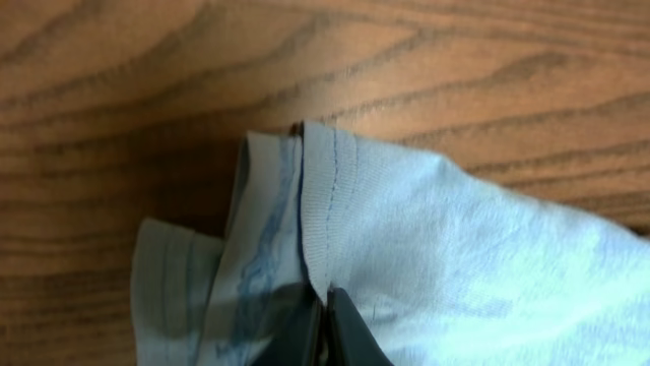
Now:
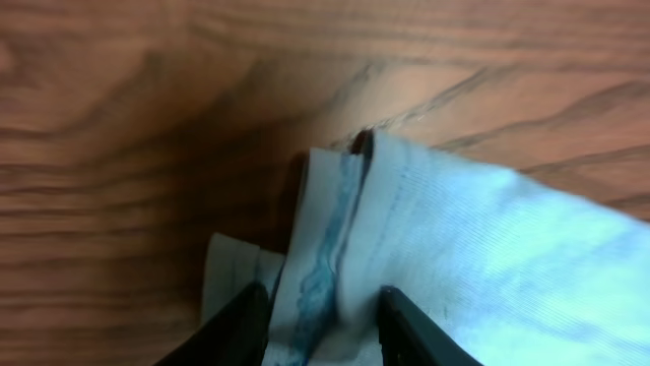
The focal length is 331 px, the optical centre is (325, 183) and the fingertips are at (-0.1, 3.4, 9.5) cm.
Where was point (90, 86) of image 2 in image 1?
[26, 18]
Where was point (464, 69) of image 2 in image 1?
[406, 29]
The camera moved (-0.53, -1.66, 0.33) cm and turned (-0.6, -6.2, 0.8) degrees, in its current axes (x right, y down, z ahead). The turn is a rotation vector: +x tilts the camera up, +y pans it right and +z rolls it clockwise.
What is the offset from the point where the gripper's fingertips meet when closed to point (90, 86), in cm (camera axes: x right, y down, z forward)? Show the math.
Match in image 1: (26, 18)
Lens distortion: small
Corrected for the turn = (26, 18) rotated by (0.6, 6.2, -0.8) degrees = (82, 31)
Disparity in y = 31 − 86 = -55 px
Pixels from centre = 31 − 183 = -152 px
Depth = (focal length × move down − pixels from centre × move ahead) / disparity = (331 × (-1.66) − (-152) × 0.33) / (-55) = (-549.46 − (-50.16)) / (-55) = -499.3 / (-55) = 9.1 cm
Right of the camera = (x − centre x) × depth / focal length = (90 − 325) × 9.1 / 331 = -6.5 cm
Down from the camera = (y − centre y) × depth / focal length = (86 − 183) × 9.1 / 331 = -2.7 cm
From the fingertips = (right, down, depth) − fingertips = (-6.5, -2.7, 9.1) − (-0.1, 3.4, 9.5) = (-6.4, -6.1, -0.4) cm
Would the fingertips close on that exact spot? no
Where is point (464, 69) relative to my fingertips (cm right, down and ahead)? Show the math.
Match in image 1: (406, 29)
Lens distortion: small
Corrected for the turn = (406, 29) rotated by (0.6, 6.2, -0.8) degrees = (443, 18)
Disparity in y = 18 − 69 = -51 px
Pixels from centre = 18 − 183 = -165 px
Depth = (focal length × move down − pixels from centre × move ahead) / disparity = (331 × (-1.66) − (-165) × 0.33) / (-51) = (-549.46 − (-54.45)) / (-51) = -495.01 / (-51) = 9.7 cm
Right of the camera = (x − centre x) × depth / focal length = (464 − 325) × 9.7 / 331 = 4.1 cm
Down from the camera = (y − centre y) × depth / focal length = (69 − 183) × 9.7 / 331 = -3.3 cm
From the fingertips = (right, down, depth) − fingertips = (4.1, -3.3, 9.7) − (-0.1, 3.4, 9.5) = (4.2, -6.7, 0.2) cm
Would the fingertips close on that exact spot? no
